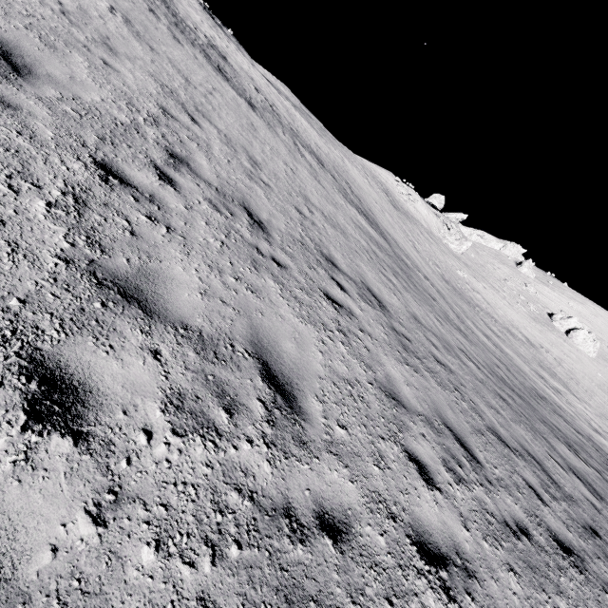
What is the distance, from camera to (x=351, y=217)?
15.0 meters

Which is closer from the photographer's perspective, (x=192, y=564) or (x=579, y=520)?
(x=192, y=564)

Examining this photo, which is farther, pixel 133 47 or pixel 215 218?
pixel 133 47

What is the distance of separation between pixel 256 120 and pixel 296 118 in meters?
15.1

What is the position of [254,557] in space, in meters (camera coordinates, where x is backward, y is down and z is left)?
(-2.02, 1.68, 0.33)

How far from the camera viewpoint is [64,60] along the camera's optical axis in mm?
5359

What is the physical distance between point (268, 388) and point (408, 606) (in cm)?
214

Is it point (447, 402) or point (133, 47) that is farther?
point (133, 47)

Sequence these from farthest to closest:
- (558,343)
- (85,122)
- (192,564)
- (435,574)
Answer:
(558,343) > (85,122) > (435,574) > (192,564)

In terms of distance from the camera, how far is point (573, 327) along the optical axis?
147 ft

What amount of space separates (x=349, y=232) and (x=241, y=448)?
11.0 metres

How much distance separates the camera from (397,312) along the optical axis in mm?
9133

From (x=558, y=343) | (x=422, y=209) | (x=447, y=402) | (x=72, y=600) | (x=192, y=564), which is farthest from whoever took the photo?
(x=422, y=209)

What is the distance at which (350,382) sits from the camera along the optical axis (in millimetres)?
4387

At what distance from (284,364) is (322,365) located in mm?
751

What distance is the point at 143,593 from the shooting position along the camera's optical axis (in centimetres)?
157

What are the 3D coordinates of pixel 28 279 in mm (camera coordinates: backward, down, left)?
(-2311, -184, 2098)

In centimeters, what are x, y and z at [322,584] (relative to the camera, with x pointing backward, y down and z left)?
(-218, 201, -13)

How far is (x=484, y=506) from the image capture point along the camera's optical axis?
14.6 ft

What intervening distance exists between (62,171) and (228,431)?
3412 millimetres

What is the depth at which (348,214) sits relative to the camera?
48.3ft

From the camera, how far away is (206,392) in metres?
2.66

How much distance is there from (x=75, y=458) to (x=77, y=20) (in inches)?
388
